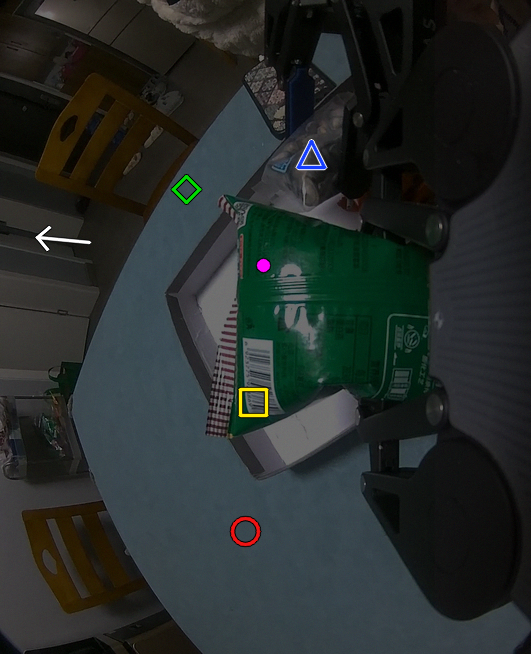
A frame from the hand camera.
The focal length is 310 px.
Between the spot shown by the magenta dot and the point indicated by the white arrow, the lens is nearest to the spot shown by the magenta dot.
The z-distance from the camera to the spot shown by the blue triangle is 5.0 in.
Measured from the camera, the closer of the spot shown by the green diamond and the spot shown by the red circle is the spot shown by the red circle.
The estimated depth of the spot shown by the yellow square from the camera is 4.1 in.
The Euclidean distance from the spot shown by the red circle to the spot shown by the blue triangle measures 12.1 in.
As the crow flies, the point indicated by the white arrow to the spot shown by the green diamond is 137.0 in.
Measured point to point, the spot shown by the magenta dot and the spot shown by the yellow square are 1.8 in apart.
